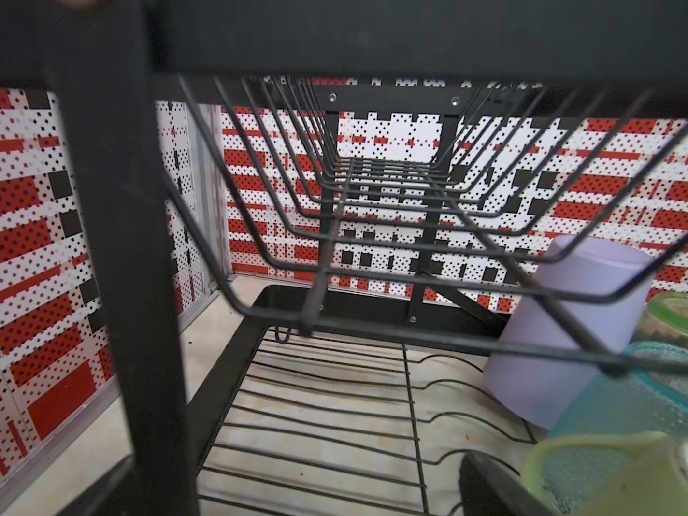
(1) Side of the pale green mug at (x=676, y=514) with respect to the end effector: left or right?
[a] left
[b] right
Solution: b
